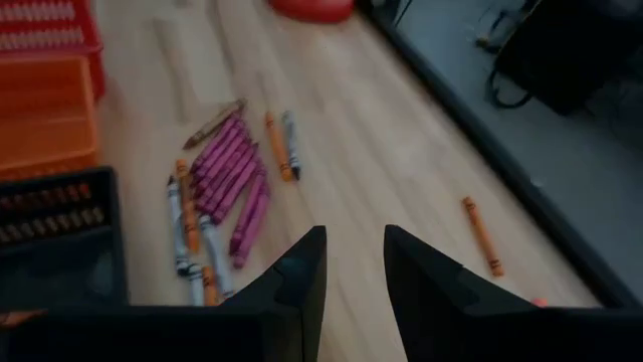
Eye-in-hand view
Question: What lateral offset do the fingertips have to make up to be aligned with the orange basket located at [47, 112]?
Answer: Left 10.1 in

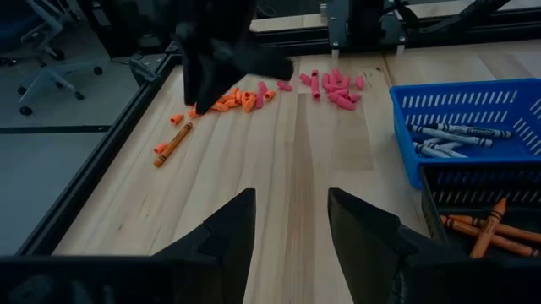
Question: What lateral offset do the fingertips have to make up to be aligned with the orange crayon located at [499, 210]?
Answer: Right 7.2 in

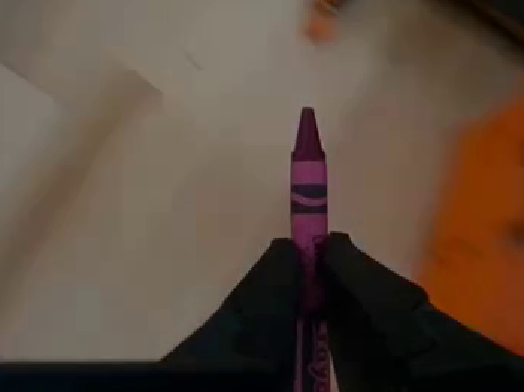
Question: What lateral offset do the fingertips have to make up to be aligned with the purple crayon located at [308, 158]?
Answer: Left 0.1 in

